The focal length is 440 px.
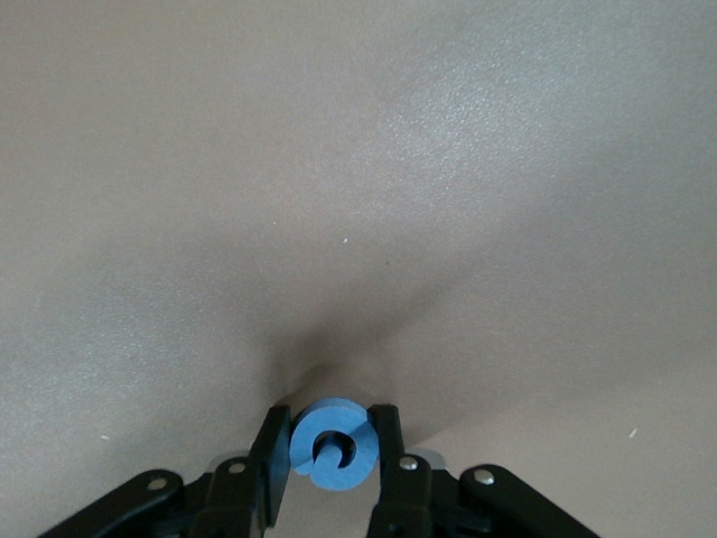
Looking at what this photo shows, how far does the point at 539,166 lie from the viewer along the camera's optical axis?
5.85 inches

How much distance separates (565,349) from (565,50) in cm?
10.3

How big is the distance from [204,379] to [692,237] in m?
0.181

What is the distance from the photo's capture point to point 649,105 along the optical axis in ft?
0.481

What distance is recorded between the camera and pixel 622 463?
6.39 inches

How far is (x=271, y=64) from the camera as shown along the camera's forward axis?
143 millimetres

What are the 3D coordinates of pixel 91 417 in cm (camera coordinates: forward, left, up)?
(15.6, 9.8, -5.3)

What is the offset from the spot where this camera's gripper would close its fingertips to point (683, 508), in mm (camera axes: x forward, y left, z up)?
(1, -134, -31)

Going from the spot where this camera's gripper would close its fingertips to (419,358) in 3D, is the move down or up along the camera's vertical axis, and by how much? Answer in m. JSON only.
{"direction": "up", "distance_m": 0.028}

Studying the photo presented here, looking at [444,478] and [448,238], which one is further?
[448,238]

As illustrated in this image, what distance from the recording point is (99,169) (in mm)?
146

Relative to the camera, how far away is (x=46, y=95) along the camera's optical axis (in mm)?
143

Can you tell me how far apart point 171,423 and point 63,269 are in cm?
6.6

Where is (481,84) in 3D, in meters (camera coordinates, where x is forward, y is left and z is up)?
(0.145, -0.040, 0.063)

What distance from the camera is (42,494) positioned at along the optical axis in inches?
6.27

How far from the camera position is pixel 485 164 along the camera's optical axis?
148 mm

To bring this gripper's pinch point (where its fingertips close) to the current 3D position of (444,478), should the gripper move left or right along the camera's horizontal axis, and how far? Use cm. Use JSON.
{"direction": "right", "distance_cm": 3.3}

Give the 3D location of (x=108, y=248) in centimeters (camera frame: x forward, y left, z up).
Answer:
(14.9, 8.8, 0.8)

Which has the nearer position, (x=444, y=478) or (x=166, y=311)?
(x=444, y=478)

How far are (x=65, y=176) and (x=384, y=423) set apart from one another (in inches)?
5.34

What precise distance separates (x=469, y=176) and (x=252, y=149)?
0.075 m

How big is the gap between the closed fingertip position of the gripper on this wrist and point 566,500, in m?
0.093

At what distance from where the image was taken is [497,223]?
151 mm

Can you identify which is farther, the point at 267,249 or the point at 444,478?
the point at 267,249

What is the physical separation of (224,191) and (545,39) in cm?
11.9
